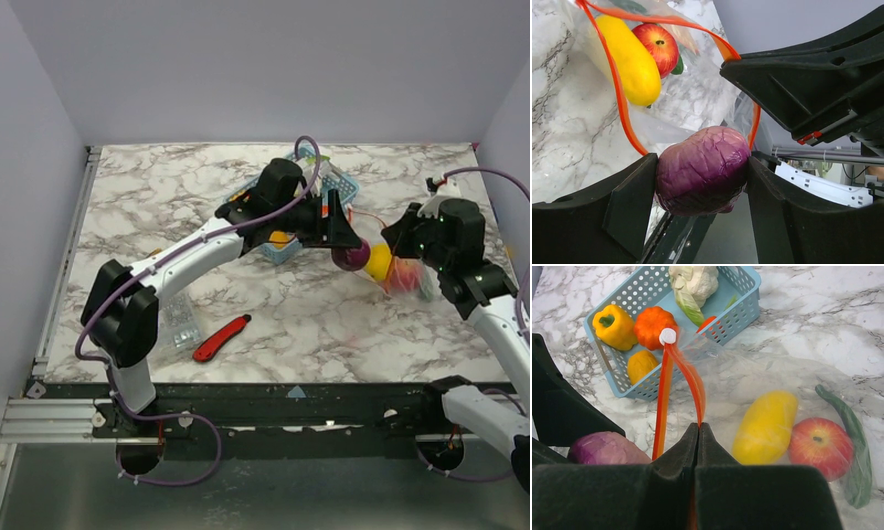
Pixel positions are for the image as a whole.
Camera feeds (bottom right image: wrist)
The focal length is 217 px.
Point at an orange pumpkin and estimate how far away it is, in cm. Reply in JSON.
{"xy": [654, 325], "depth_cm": 39.3}
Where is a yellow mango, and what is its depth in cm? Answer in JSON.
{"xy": [765, 426], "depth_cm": 24.6}
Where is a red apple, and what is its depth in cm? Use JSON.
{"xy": [820, 447], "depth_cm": 24.2}
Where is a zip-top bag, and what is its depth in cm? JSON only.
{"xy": [774, 384], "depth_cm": 35.8}
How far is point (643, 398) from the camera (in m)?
0.393
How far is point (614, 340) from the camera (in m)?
0.415
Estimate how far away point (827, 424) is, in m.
0.253
